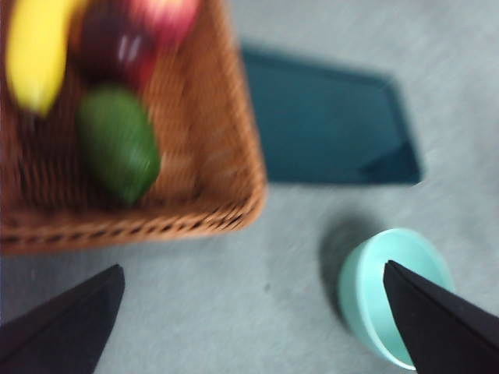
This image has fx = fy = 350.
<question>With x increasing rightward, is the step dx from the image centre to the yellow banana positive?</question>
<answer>no</answer>
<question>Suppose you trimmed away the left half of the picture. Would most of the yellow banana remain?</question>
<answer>no</answer>
